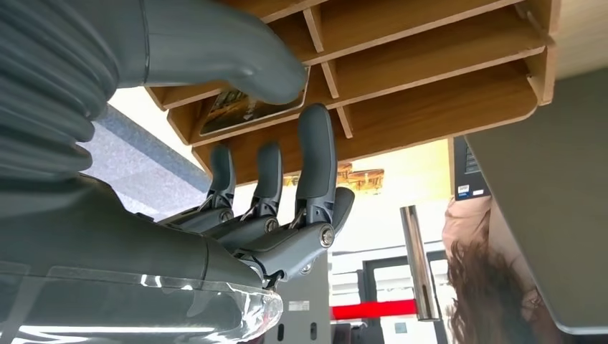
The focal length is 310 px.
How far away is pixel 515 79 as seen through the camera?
0.17 metres

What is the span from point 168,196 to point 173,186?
0.501ft

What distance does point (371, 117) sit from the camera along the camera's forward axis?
0.19 metres

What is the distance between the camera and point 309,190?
0.14 metres

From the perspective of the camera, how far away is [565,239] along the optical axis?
18.7 cm

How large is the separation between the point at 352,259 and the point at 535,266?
141.60 inches

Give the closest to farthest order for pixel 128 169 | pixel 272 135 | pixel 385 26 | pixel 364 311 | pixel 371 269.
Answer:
pixel 385 26, pixel 272 135, pixel 364 311, pixel 128 169, pixel 371 269

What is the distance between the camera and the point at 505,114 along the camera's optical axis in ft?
0.52

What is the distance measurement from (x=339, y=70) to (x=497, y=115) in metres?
0.09

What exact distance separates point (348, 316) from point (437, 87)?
3.405ft

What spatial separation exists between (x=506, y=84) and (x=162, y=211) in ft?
8.26

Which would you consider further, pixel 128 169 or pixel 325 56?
pixel 128 169

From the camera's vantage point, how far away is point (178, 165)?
1855mm

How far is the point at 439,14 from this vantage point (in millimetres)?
138

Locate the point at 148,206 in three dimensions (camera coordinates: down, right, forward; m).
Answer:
(0.227, -1.153, 2.289)

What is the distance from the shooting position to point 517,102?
16.0cm

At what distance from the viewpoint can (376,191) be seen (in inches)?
21.08

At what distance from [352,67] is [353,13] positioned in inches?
1.12

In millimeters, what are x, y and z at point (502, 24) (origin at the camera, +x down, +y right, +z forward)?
(-78, 103, 157)

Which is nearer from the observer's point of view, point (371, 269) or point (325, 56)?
point (325, 56)

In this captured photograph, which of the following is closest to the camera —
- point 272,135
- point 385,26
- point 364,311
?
point 385,26

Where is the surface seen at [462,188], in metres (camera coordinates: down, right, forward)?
(0.021, 0.267, 0.516)

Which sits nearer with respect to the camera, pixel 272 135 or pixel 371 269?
pixel 272 135
